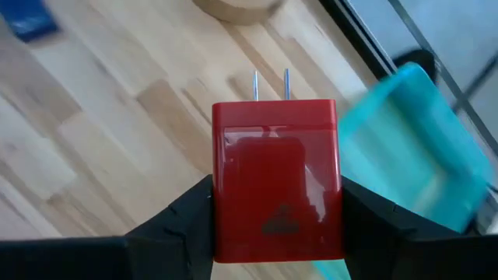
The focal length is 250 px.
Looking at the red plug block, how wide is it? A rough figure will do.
about 42 millimetres
